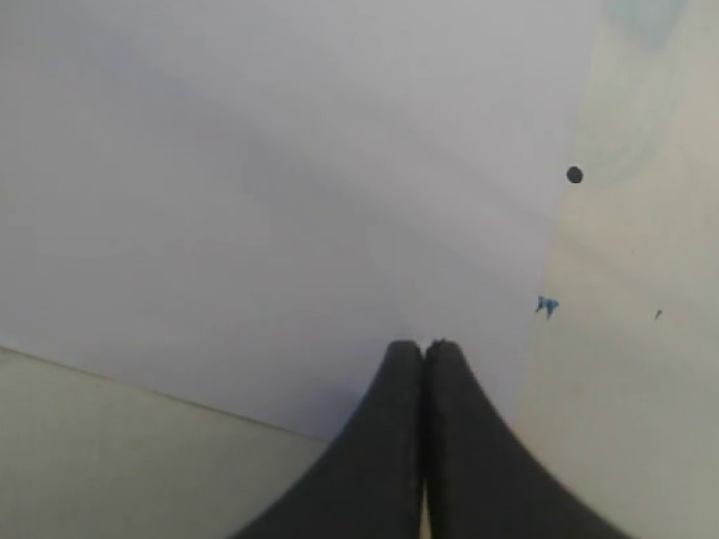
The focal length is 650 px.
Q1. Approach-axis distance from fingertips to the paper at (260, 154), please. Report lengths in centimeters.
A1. 2.4 centimeters

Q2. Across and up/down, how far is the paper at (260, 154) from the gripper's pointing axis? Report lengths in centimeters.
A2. 3.2 centimeters to the left, 3.8 centimeters up

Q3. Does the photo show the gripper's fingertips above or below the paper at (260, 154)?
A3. below

